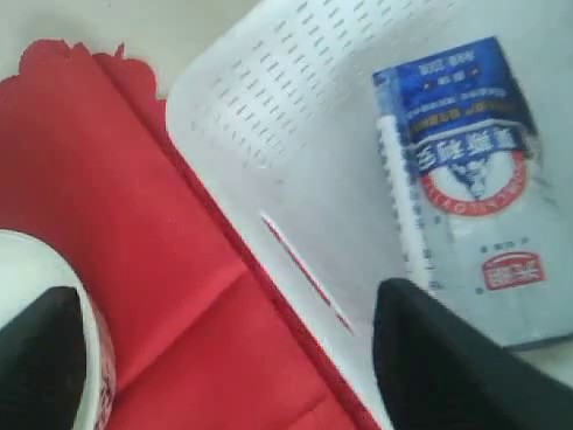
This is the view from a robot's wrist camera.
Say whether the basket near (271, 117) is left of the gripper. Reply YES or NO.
NO

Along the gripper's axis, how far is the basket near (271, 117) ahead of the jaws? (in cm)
Looks like 13.7 cm.

